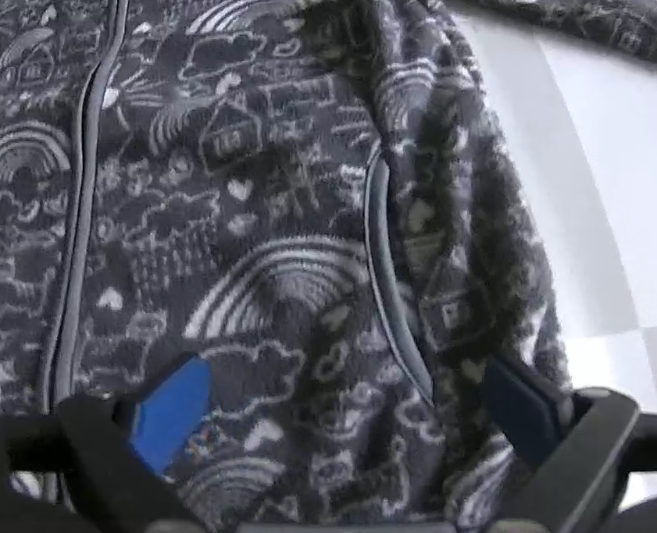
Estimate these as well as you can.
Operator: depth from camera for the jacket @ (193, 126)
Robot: about 260 mm
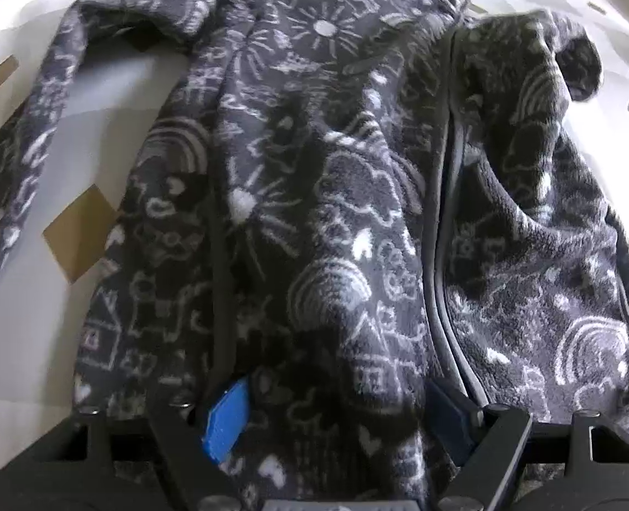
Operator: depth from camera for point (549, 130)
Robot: about 183 mm
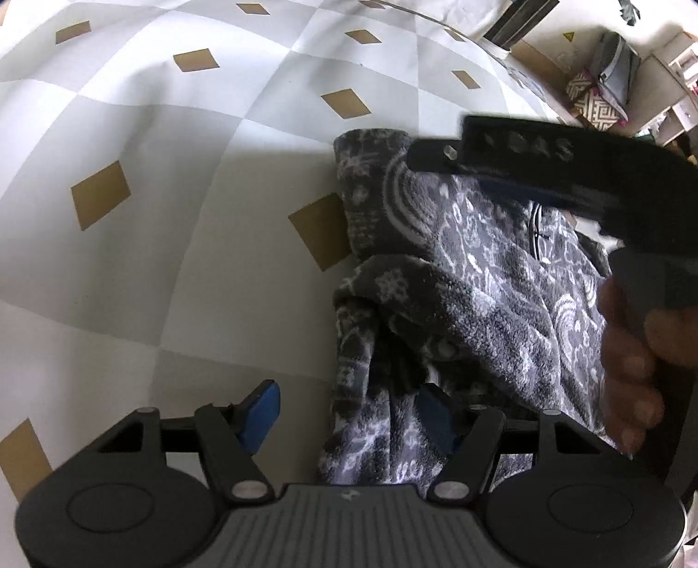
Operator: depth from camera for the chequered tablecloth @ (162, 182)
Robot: about 206 mm
